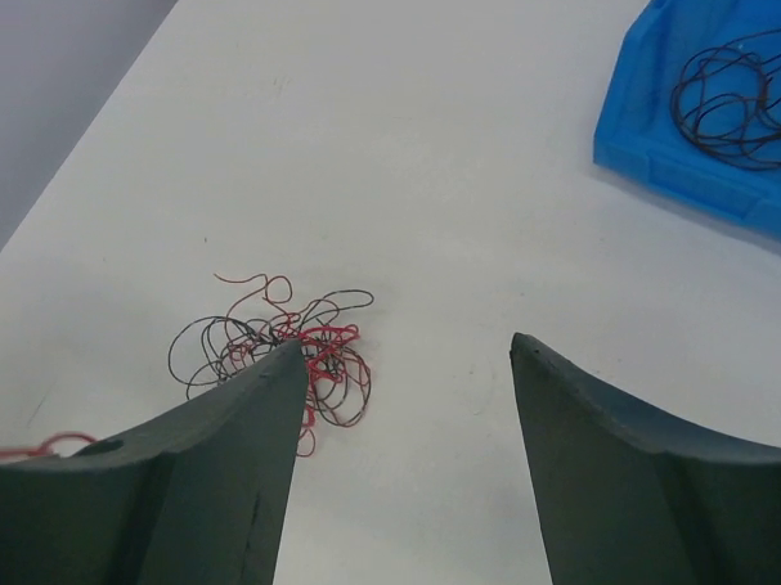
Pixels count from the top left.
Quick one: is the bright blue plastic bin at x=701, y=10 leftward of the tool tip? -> no
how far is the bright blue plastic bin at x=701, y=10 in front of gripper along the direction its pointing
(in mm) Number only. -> 299
